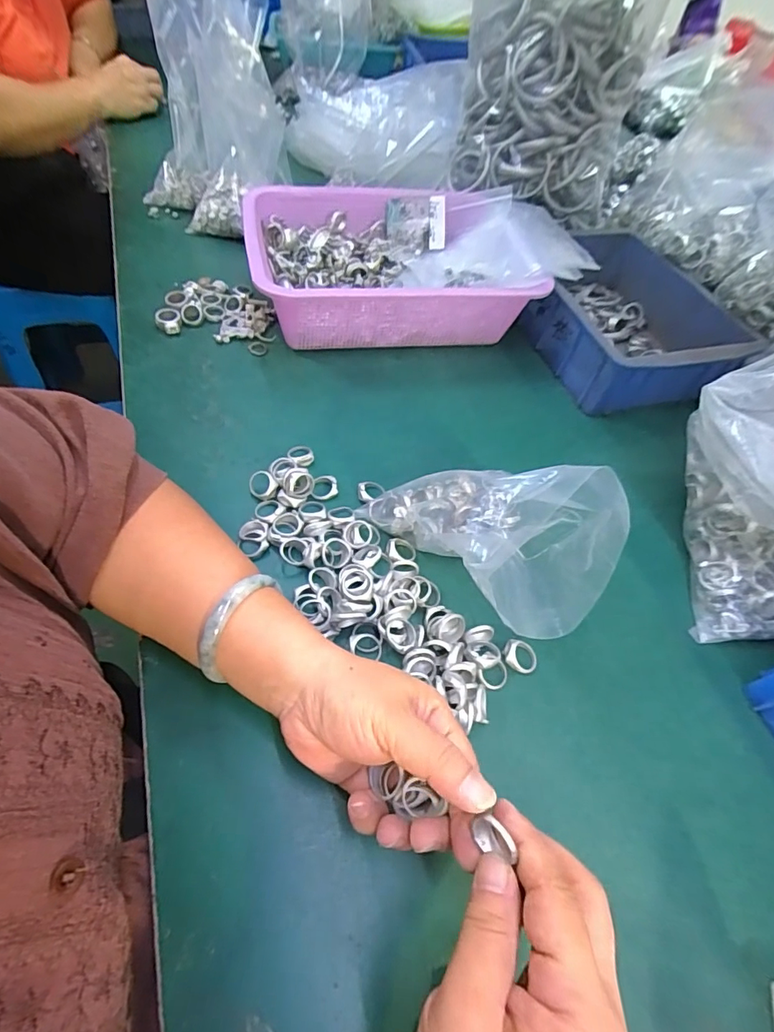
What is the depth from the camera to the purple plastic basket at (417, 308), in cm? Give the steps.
Edge pixels: (250, 279), (553, 279)
True size across the view ≈ 34.0 cm
Size in pixels = 553 − 250 = 303 px
Focal length ≈ 470 px
Depth = focal length × true size / size in pixels = 470 × 34.0 / 303 = 52.7 cm
